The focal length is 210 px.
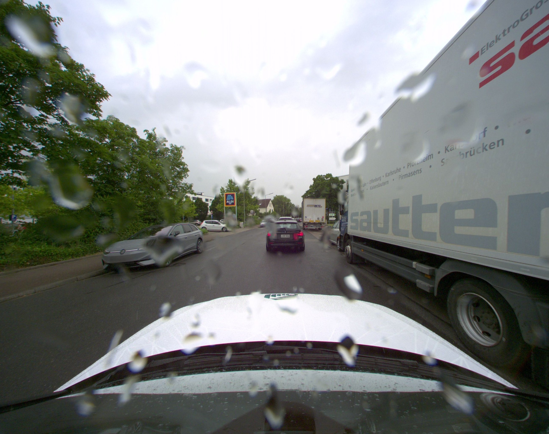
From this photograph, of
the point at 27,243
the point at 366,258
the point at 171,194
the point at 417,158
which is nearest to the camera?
the point at 417,158

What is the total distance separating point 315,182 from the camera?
54.2 m

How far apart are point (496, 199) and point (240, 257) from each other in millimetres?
7255

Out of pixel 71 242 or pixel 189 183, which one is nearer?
pixel 71 242

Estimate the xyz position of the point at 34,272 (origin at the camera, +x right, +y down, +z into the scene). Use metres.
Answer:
(-7.56, 1.72, 6.37)

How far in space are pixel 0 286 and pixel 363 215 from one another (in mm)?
9225

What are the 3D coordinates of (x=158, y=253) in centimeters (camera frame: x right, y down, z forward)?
(-392, 123, 674)

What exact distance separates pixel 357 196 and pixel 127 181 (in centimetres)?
1216

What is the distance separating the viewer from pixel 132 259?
20.9ft

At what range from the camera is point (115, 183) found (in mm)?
11630

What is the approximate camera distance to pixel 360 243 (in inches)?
230

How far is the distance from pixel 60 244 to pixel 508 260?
45.1 ft

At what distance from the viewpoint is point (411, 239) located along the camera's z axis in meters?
3.26

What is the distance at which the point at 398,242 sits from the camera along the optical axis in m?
3.65

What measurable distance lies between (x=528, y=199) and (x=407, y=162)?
1.85 meters

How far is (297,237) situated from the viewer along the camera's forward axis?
8.66 meters

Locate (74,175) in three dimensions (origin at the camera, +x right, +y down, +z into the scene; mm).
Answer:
(-10174, -1981, 10257)

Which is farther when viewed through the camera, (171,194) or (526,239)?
(171,194)

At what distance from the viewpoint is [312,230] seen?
1000 inches

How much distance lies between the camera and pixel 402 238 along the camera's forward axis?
3521 mm

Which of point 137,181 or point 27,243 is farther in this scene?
point 137,181

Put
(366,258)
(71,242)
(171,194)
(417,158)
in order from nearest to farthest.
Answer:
1. (417,158)
2. (366,258)
3. (71,242)
4. (171,194)

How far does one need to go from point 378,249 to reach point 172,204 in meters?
16.3
